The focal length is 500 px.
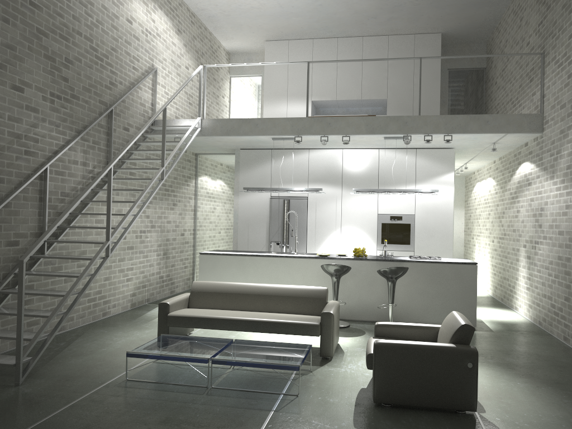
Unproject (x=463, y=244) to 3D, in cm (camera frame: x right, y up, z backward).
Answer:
(527, -90, -1471)

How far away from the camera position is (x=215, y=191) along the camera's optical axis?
10.9 meters

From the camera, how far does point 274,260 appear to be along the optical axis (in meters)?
8.01

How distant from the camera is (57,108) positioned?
6.28 m

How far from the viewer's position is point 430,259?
7.77 m

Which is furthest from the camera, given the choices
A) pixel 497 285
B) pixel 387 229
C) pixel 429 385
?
pixel 497 285

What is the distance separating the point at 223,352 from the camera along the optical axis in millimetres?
4752

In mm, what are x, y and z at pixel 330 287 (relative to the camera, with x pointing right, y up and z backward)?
(703, -1153, -7837)

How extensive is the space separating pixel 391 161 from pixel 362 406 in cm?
619

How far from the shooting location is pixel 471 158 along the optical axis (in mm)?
10837

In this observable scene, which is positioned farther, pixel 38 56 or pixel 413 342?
pixel 38 56

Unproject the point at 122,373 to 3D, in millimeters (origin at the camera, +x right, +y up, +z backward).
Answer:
(-1594, -1555, -4832)

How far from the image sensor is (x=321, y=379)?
4834 mm

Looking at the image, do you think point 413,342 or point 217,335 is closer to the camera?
point 413,342

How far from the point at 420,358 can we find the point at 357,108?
30.9ft

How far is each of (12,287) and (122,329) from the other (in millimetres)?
1670

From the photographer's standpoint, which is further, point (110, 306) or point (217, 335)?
point (110, 306)

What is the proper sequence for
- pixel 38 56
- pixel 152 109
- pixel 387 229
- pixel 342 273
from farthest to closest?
pixel 387 229
pixel 152 109
pixel 342 273
pixel 38 56

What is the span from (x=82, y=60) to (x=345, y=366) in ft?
17.3

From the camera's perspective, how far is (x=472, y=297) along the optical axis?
743cm

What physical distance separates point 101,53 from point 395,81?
6.93 metres

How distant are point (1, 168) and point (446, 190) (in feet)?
24.0

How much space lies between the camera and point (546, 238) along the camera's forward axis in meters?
7.41
